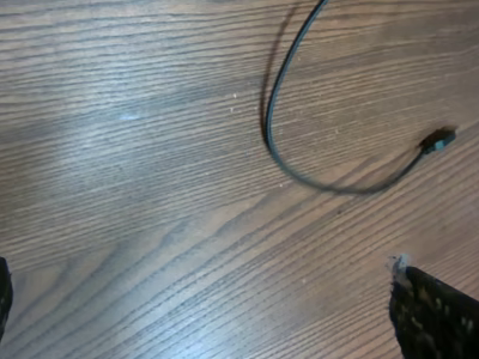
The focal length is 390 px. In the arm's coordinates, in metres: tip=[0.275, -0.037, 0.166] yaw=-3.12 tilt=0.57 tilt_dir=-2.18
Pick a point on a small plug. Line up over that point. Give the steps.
Small plug: pixel (441, 137)
Where the gripper would land: (111, 192)
Gap right in the picture ≈ 0.311 m
Gap up in the picture ≈ 0.041 m
Picture right, in the arm's axes = (cos(yaw), sin(yaw)) = (cos(-3.12), sin(-3.12)) = (-1.000, -0.022)
Picture up, in the arm's axes = (-sin(yaw), cos(yaw)) = (0.022, -1.000)
Move = gap right × picture right + gap up × picture up = 0.311 × (-1.000, -0.022) + 0.041 × (0.022, -1.000) = (-0.310, -0.048) m
Goal = tip + move = (0.275, -0.037) + (-0.310, -0.048) = (-0.035, -0.085) m
Length of the move = √((-0.310)² + (-0.048)²) = 0.314 m
Lined up before the move (within 0.02 m)? 0.314 ≥ 0.02, so no
